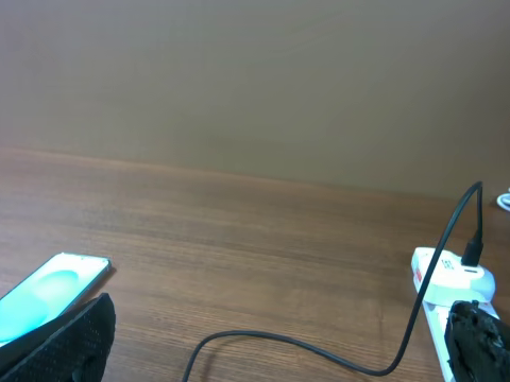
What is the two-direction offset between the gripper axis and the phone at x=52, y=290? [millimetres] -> Left by 228mm, then down by 159mm.
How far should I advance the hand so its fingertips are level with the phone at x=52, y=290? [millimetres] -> Around 193mm.
